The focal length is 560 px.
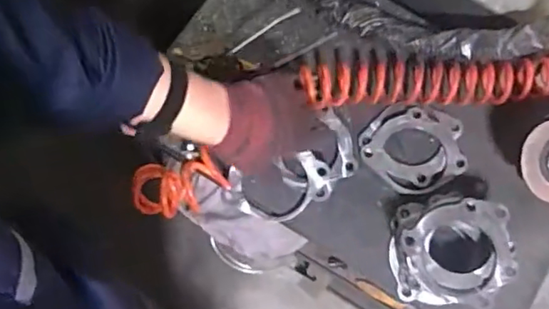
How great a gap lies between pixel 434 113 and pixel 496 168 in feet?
0.371

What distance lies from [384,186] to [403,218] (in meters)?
0.051

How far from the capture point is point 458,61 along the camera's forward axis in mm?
769

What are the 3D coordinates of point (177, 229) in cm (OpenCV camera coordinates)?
(-21.5, 16.9, 127.8)

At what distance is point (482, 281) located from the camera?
65.3 cm

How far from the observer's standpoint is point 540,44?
0.695 metres

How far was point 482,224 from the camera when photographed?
0.670 meters

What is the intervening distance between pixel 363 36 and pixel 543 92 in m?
0.265

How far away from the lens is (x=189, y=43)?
0.815 m

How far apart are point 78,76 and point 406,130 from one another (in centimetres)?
47.4

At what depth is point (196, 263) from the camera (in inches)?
50.82

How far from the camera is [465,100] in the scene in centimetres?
76.3

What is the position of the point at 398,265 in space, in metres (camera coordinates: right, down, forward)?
(0.162, 0.145, 0.723)

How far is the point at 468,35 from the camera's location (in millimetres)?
751

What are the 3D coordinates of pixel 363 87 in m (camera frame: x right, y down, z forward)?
(0.117, -0.088, 0.739)

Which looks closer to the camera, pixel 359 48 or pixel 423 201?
pixel 423 201

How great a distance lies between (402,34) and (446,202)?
0.254 metres

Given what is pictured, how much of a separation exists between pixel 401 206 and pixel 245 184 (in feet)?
0.688

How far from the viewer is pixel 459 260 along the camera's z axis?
716mm
